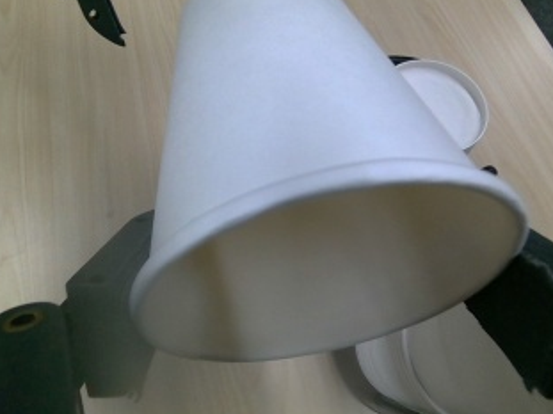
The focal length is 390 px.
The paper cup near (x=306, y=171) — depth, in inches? Approx. 1.8 in
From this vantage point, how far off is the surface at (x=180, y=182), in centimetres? Approx. 5.7 cm
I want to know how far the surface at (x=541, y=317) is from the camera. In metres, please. Approx. 0.067 m
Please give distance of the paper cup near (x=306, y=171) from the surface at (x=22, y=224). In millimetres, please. Approx. 330 mm
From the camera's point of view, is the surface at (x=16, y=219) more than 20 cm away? Yes
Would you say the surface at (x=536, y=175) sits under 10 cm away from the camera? No
